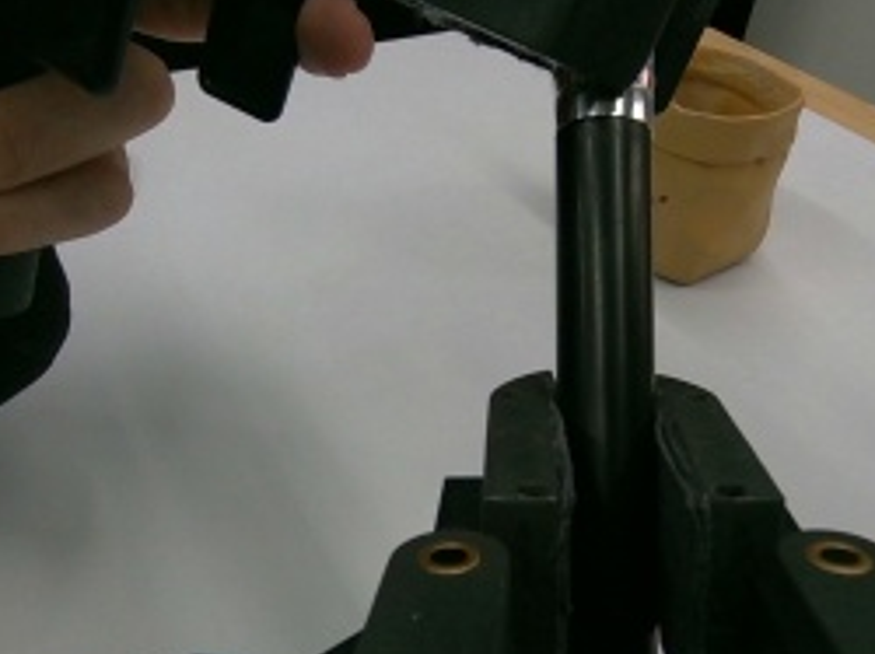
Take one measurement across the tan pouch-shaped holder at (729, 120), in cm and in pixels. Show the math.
True span ≈ 10.4 cm
Opposite edges: (679, 283), (748, 51)
Span in pixels = √((748 − 679)² + (283 − 51)²) = 242 px
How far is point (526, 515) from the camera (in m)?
0.07
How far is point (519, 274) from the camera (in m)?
0.33
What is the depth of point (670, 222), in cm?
31.3
